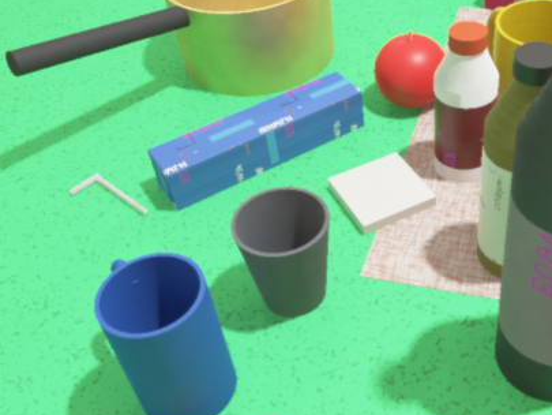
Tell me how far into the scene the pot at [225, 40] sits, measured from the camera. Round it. ~71 cm
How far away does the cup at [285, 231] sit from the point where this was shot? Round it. ~54 cm
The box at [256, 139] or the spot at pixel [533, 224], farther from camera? The box at [256, 139]
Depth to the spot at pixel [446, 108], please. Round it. ~56 cm
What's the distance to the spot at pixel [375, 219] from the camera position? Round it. ~58 cm
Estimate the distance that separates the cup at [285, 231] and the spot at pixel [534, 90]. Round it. ~21 cm
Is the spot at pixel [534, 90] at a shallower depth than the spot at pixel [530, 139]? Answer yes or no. No
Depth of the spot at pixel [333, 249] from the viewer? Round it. ~58 cm
